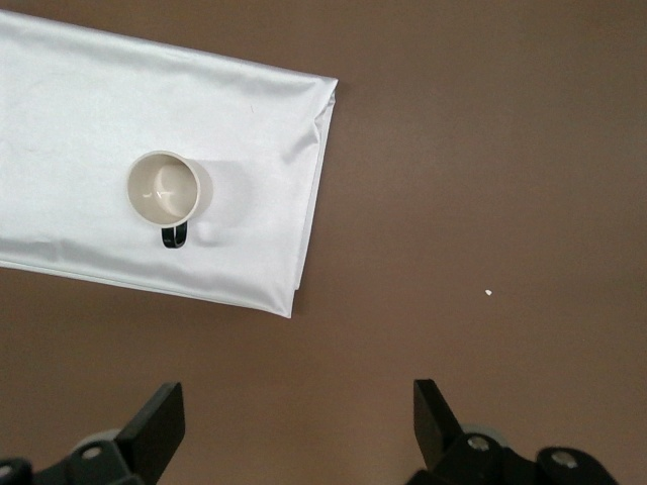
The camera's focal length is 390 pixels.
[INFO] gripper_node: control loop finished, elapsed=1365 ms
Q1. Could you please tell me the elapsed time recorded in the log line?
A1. The log line records an elapsed time of 1365 ms.

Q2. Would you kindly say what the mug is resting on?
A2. A folded white cloth.

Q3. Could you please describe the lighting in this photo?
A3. The lighting is soft and fairly even, with a faint shadow beside the mug.

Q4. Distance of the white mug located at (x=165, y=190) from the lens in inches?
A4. 22

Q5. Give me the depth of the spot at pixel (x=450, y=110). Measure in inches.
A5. 22

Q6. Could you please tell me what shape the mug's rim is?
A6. Round, like a circle.

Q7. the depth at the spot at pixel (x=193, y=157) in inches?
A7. 22

